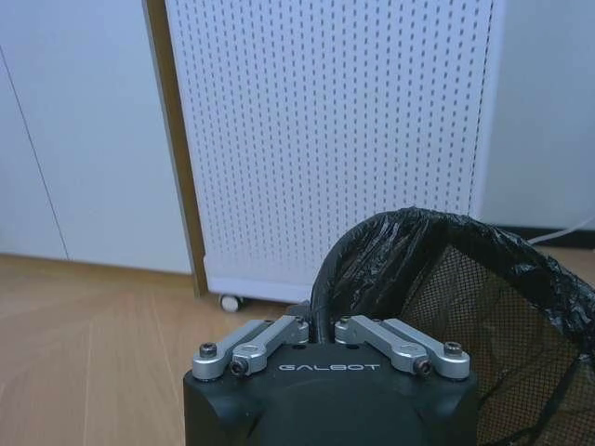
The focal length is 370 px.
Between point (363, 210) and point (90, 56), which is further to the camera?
point (90, 56)

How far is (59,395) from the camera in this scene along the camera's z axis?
0.638m

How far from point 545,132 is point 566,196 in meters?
0.192

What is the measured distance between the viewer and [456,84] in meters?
0.538

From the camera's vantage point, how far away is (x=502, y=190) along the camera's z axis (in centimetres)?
105.3

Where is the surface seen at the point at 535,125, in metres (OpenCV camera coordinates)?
(0.633, -0.275, 0.969)

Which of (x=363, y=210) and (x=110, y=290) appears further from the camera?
(x=110, y=290)

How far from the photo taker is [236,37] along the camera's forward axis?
61.0 centimetres

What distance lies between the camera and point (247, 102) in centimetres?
64.6

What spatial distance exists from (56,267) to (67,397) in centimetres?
54.7

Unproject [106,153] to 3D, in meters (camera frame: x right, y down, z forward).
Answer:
(-0.433, -0.169, 0.819)

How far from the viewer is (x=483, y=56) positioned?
1.698 feet

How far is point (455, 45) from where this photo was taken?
1.710 feet

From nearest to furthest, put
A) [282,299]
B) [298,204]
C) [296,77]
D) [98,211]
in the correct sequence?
[296,77], [298,204], [282,299], [98,211]

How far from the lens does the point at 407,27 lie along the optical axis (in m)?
0.531

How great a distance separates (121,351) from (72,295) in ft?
1.089

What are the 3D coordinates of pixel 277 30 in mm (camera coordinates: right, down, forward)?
(-35, -320, 586)

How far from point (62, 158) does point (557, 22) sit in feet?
4.036

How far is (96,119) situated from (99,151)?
0.072m

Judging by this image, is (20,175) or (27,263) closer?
(20,175)

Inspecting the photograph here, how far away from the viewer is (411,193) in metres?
0.617

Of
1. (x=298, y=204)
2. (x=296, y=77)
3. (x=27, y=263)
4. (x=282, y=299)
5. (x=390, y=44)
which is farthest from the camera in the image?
(x=27, y=263)

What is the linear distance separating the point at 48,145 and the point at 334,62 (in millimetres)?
710
